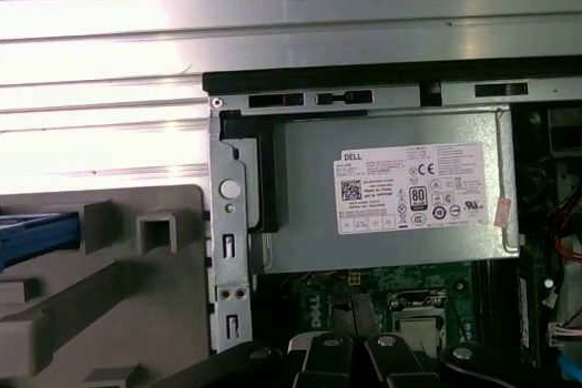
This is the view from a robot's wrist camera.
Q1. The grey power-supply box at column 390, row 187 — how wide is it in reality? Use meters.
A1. Approximately 0.08 m

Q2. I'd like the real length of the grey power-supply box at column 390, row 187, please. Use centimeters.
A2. Approximately 12 cm

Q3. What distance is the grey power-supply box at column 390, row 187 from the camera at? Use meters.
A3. Approximately 0.22 m

